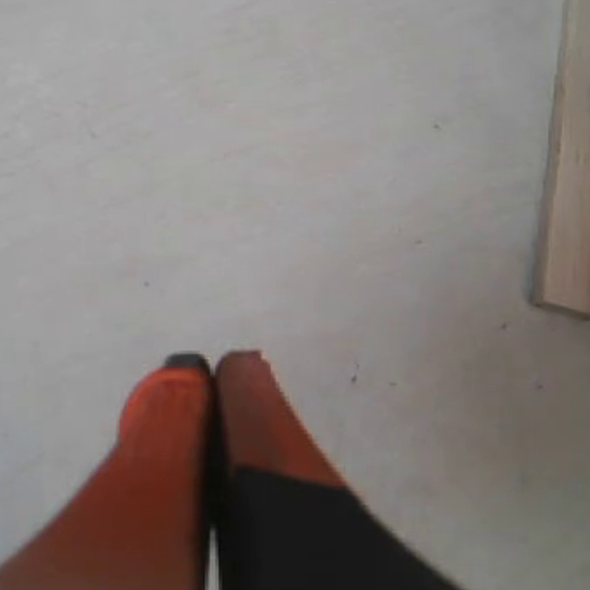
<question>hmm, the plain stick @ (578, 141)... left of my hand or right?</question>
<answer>right</answer>
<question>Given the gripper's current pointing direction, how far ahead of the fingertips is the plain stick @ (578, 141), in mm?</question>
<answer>133</answer>
